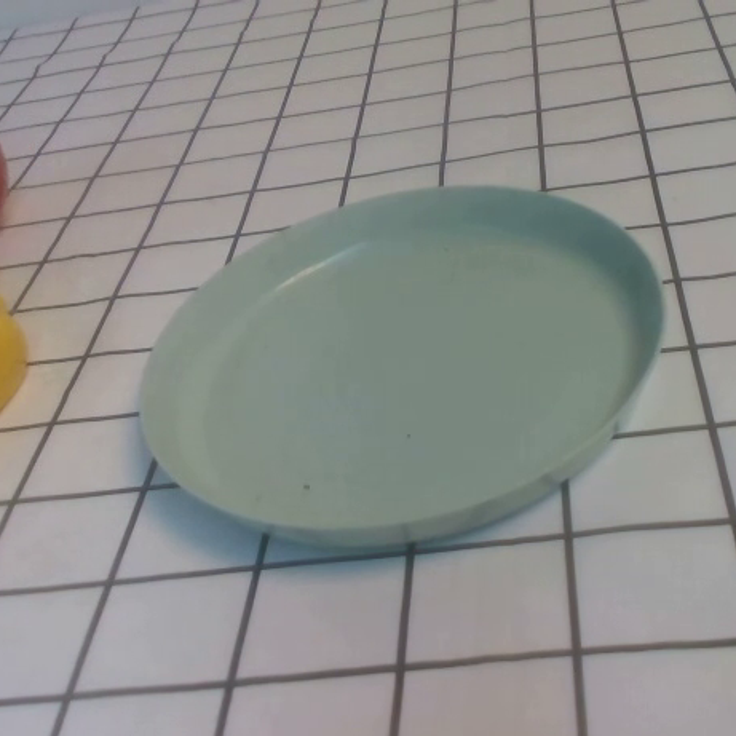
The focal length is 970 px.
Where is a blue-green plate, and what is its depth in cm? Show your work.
Location: (415, 360)
Opposite edges: (142, 423), (661, 314)
Size in pixels = sqrt((661 - 142)^2 + (423 - 314)^2) = 530 px
Real size: about 19.5 cm
Distance = focal length * real size / size in pixels = 970 * 19.5 / 530 = 35.7 cm
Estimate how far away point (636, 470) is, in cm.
32.8
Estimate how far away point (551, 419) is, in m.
0.346
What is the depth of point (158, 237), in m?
0.510
